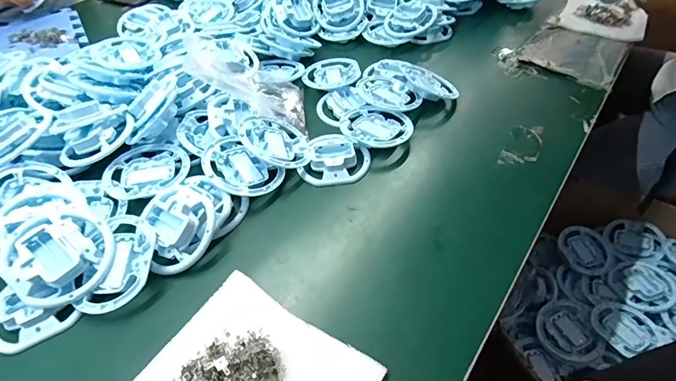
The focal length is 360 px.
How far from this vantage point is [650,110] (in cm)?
74.3

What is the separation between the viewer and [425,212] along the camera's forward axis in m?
0.461

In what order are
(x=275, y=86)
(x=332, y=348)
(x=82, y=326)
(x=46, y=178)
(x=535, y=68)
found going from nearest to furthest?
(x=332, y=348) < (x=82, y=326) < (x=46, y=178) < (x=275, y=86) < (x=535, y=68)

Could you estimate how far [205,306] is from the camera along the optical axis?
37.1 cm

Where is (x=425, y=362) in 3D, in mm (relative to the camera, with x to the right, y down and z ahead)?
(81, 158, 331)

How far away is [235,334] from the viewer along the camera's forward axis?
349 millimetres

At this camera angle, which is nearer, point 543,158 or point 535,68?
point 543,158

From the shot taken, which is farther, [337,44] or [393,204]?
[337,44]

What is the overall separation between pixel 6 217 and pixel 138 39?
15.80 inches

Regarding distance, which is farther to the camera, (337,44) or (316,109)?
(337,44)

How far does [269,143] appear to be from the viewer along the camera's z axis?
51.2 cm

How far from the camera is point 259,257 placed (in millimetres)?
424

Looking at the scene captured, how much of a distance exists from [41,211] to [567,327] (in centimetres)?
84.6

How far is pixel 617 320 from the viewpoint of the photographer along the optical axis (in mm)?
656

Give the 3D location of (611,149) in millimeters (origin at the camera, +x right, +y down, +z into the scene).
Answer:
(573, -87, 755)

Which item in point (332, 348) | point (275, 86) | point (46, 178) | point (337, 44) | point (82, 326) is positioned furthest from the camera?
point (337, 44)

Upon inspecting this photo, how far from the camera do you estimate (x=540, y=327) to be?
0.691m

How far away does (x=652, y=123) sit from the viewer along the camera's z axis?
0.722 meters

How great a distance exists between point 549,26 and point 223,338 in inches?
31.92

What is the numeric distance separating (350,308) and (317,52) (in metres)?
0.565

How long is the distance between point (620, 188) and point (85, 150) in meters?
0.970

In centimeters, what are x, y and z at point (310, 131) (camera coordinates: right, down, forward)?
(-4.5, -9.5, 57.7)

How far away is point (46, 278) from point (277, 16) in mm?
609
